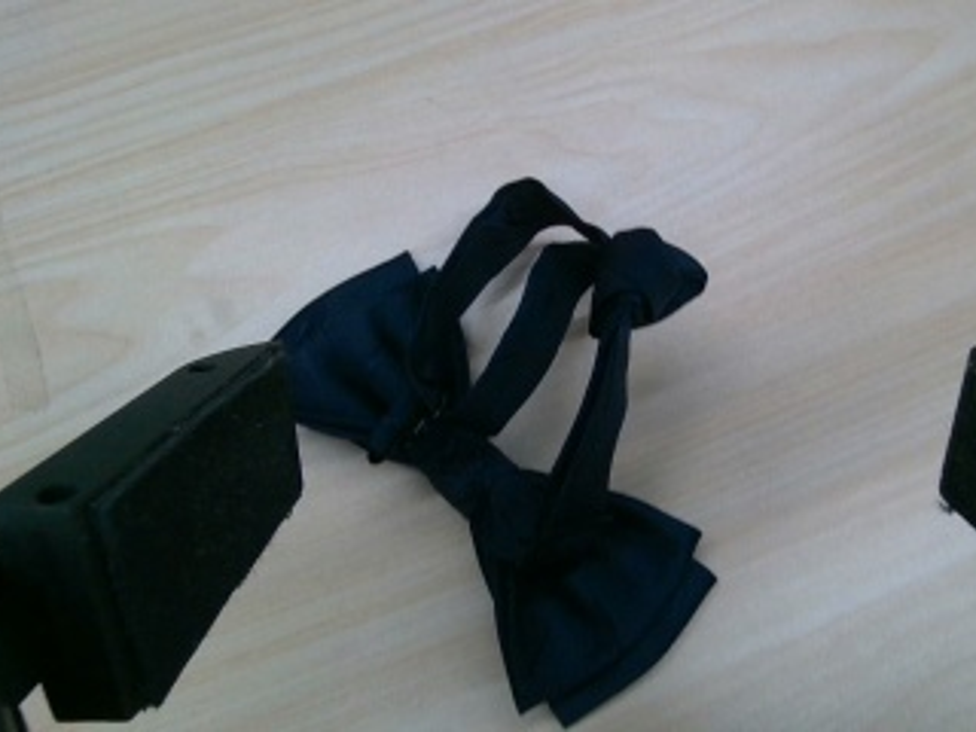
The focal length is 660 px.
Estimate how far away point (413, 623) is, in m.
0.154
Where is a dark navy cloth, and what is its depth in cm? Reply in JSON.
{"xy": [602, 584], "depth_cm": 14.8}
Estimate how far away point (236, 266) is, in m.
0.174
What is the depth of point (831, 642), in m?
0.153
